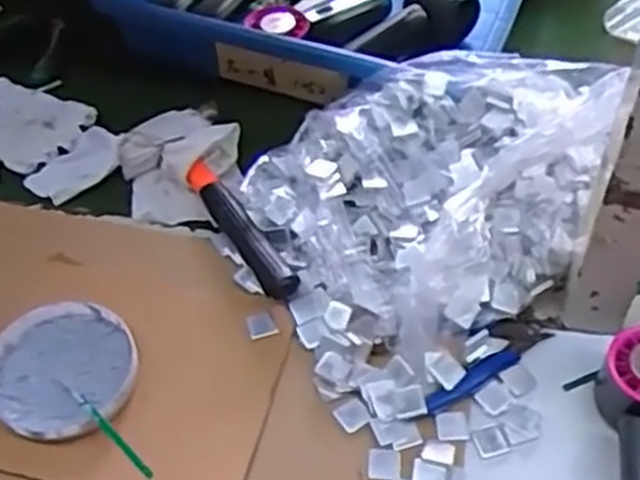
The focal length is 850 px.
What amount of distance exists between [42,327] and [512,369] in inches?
13.18

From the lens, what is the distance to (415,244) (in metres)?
0.611

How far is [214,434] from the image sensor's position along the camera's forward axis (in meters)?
0.561

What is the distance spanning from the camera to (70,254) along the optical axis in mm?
655

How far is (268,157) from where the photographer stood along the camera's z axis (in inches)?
26.41

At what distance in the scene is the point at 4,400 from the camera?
1.894 ft

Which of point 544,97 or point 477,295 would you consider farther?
point 544,97

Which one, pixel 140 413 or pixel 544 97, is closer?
pixel 140 413

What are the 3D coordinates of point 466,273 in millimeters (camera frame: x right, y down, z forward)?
(102, 24, 592)

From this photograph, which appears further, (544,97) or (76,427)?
(544,97)

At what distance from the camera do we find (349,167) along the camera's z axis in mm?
671

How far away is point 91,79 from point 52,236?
0.256m

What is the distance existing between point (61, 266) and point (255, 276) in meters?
0.149

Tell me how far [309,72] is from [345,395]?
0.308 meters

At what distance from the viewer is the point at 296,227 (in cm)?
65.2

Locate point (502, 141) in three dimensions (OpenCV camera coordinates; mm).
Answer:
(137, -74, 637)

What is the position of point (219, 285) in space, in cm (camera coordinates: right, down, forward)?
(-7.4, 3.4, 62.7)

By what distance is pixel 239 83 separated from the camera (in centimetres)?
80.6

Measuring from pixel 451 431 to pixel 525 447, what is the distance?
0.049 m

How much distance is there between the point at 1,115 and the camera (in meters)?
0.794

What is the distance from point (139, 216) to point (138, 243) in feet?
0.152
